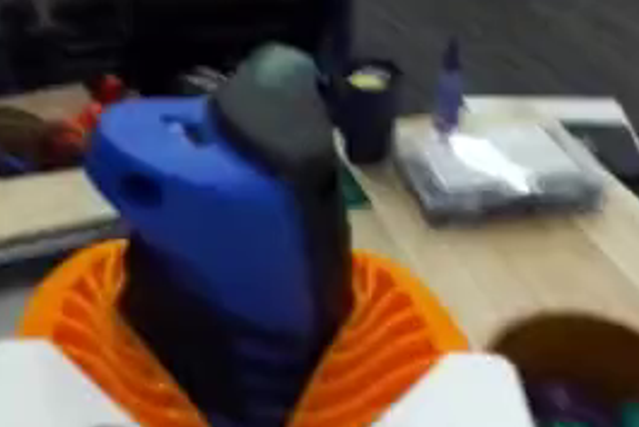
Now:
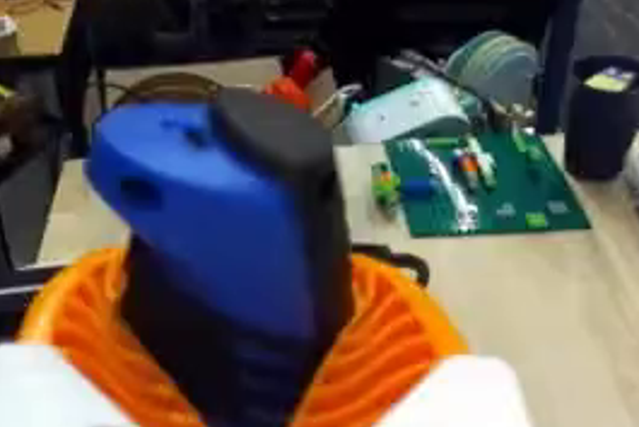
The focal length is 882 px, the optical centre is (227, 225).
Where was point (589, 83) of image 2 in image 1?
[355, 82]
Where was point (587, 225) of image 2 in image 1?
[368, 203]
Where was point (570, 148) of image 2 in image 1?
[347, 139]
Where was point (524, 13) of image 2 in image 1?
[301, 26]
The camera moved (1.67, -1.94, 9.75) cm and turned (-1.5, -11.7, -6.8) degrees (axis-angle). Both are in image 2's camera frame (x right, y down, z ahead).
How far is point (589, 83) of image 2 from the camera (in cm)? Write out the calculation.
In image 1: (355, 82)
Lens distortion: small
With the camera's turn undone = (355, 82) rotated by (1.5, 11.7, 6.8) degrees = (567, 78)
Disparity in x = 567 - 589 = -22 px
Pixels from centre = 567 - 227 = 340 px
Depth = (focal length * move right - pixels from centre * move ahead) / disparity = (882 * 1.67 - 340 * 9.75) / (-22) = (1472.94 - 3315) / (-22) = -1842.06 / (-22) = 83.7 cm
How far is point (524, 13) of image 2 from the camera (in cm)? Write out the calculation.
In image 1: (301, 26)
Lens distortion: small
With the camera's turn undone = (301, 26) rotated by (1.5, 11.7, 6.8) degrees = (515, 14)
Disparity in x = 515 - 524 = -9 px, too small to triangulate
Estimated depth ~ 222.5 cm
